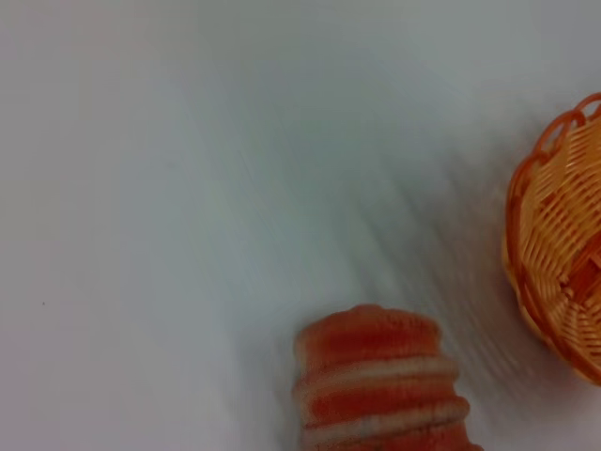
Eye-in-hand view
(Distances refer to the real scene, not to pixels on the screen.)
The distance of point <67, 398> from point <487, 385> is about 6 in.
For point <455, 240> versus point <89, 213>, closer to the camera is point <89, 213>.
Point <149, 183> sits 9 in from the camera.
